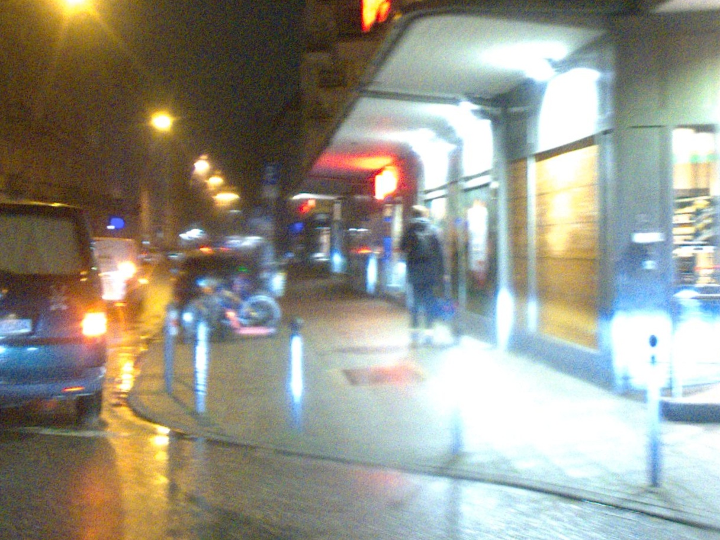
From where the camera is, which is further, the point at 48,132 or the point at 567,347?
the point at 48,132

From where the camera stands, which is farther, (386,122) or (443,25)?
(386,122)

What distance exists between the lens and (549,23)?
29.6 ft

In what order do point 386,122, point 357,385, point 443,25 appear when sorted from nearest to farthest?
point 443,25, point 357,385, point 386,122

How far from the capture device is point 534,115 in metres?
11.8

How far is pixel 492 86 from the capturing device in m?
12.4

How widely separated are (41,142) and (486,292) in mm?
48296

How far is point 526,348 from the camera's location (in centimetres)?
1212

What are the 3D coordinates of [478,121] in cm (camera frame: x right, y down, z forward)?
(165, -196, 1314)

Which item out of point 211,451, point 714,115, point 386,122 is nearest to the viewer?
point 211,451

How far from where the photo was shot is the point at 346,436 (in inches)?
313

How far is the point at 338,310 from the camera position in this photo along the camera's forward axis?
2326 centimetres

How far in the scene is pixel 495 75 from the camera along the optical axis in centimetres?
1176

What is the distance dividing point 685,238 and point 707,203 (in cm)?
38

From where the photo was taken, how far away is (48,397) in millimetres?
8002

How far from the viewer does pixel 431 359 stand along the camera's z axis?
12535mm

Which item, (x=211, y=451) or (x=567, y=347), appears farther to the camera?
(x=567, y=347)

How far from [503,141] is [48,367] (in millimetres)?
7152

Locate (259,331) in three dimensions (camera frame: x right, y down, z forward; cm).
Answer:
(-171, 101, 1658)

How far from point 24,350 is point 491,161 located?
7.57 m

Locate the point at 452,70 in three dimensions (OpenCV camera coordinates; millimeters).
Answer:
(1116, -2291, 11423)

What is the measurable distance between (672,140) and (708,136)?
0.33 m

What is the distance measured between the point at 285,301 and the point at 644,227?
9.76 m
